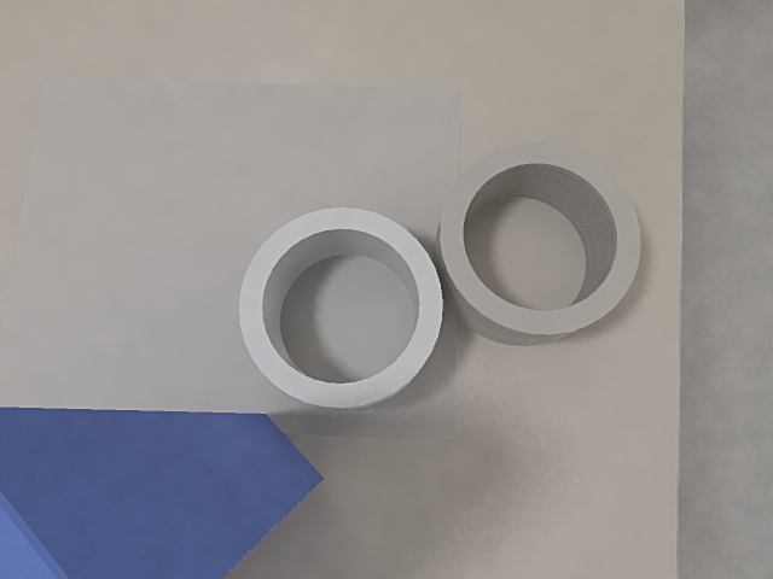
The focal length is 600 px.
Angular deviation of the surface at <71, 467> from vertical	0°
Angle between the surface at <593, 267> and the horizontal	90°
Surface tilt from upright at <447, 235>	90°
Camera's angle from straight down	12°
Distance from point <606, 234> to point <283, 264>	17 centimetres
